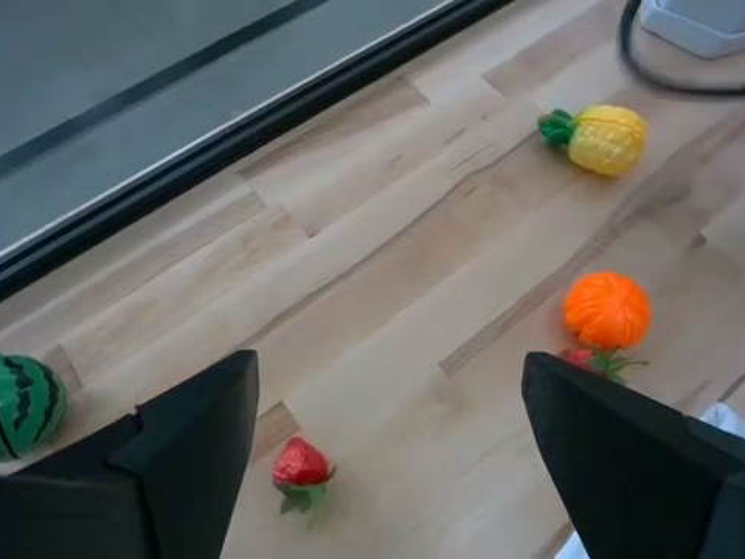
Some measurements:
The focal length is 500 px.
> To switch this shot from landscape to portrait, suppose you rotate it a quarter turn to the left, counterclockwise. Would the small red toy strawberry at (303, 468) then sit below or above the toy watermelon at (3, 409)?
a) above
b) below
a
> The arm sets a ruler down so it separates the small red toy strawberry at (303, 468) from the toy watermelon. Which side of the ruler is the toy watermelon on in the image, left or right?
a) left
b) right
a
